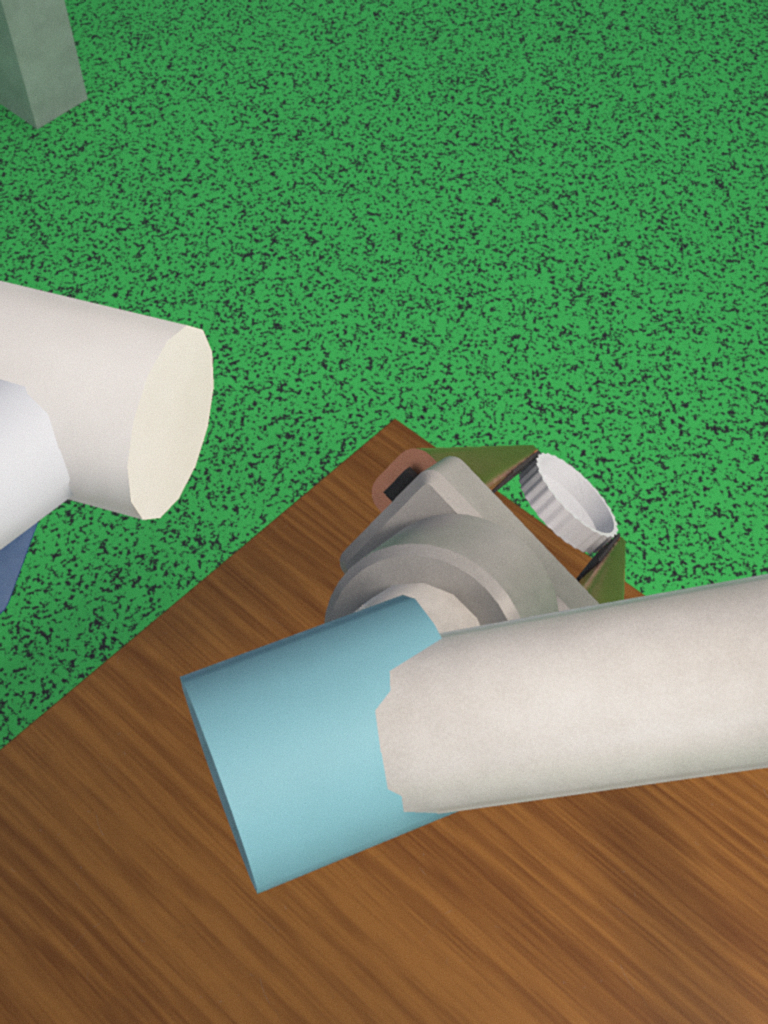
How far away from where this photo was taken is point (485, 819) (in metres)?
0.834

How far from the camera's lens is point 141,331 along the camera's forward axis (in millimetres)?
453

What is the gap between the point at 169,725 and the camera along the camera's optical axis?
87.6cm

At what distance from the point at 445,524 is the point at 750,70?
2613mm

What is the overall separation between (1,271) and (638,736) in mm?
2316

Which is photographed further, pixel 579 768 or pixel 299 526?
pixel 299 526

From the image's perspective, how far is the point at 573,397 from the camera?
2.233 metres

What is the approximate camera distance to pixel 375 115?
2.681 m

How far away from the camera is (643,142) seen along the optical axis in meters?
2.620

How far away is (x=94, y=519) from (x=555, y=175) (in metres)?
1.146

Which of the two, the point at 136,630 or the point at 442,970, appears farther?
the point at 136,630

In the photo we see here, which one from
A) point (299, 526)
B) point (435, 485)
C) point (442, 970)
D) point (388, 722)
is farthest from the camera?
point (299, 526)

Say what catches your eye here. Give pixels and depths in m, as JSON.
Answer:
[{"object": "cap", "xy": [572, 498], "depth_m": 0.614}]

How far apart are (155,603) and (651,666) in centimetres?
175.3

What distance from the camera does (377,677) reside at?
0.327 meters

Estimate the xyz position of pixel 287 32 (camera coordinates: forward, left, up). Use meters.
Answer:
(2.852, 0.211, 1.047)

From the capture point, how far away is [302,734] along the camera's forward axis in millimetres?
319

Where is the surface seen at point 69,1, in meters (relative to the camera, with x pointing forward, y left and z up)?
(2.931, 0.706, 1.145)
